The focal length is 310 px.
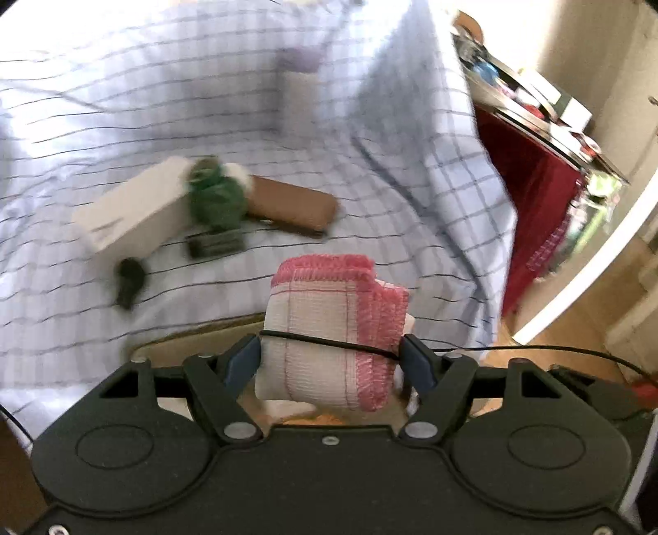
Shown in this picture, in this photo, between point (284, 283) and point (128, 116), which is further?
point (128, 116)

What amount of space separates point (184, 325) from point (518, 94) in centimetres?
58.2

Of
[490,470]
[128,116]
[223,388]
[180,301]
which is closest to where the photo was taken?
[490,470]

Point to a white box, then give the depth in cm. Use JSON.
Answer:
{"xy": [131, 210], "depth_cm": 28.6}

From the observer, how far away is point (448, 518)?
0.115 feet

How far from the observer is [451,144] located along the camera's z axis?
34.6 centimetres

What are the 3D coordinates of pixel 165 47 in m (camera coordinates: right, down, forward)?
(-0.272, -0.362, 0.349)

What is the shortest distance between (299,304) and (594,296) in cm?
192.9

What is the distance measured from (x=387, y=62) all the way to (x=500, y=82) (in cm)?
21.9

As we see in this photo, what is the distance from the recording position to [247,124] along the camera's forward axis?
50.7cm

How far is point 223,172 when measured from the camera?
1.056 feet

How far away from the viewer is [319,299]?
13.6cm

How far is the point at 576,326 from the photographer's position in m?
1.141

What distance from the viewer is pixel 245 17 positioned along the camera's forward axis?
0.371 metres

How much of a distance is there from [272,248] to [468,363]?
0.281 meters

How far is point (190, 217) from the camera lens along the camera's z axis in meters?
0.344

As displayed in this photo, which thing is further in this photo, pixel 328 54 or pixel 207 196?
pixel 328 54

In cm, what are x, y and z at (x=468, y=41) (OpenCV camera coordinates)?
(22.2, -37.2, 36.2)

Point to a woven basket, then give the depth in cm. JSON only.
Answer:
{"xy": [193, 341], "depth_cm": 26.8}
